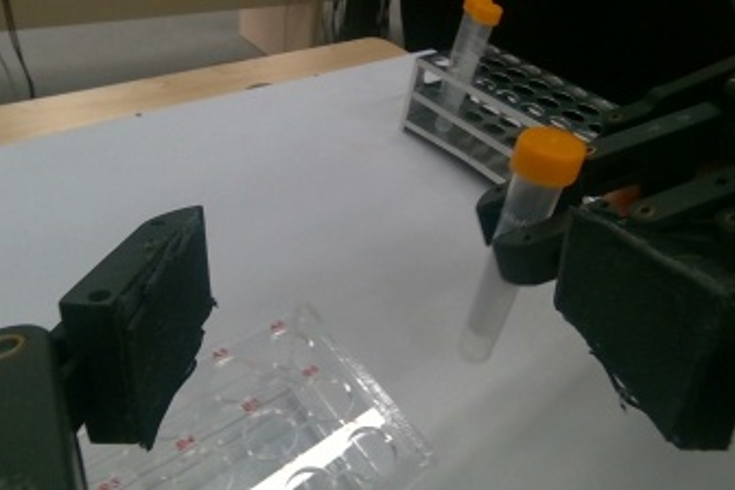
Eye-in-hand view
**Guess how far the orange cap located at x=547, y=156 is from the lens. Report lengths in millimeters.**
147

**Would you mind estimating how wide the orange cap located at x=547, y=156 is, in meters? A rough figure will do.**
0.02

